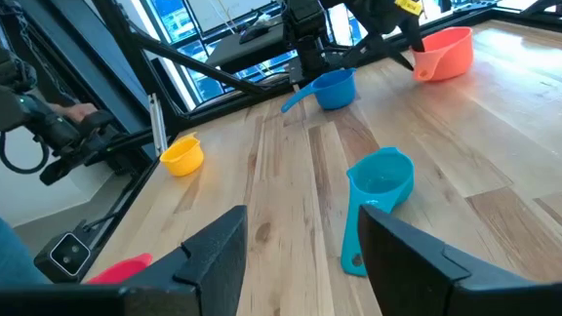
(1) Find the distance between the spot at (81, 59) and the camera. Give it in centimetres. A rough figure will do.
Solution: 257
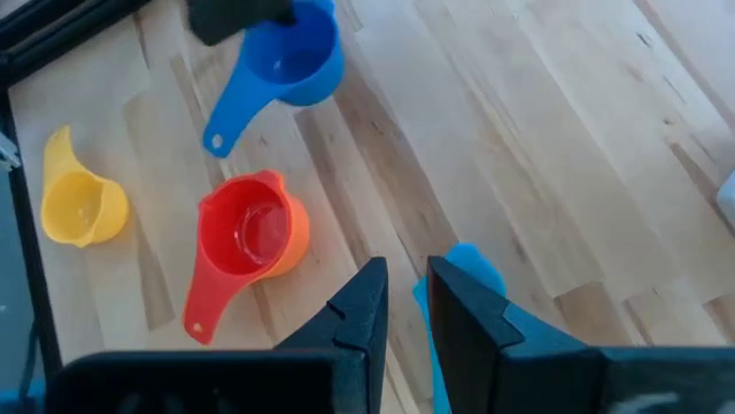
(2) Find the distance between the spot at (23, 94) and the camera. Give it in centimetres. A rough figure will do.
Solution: 45
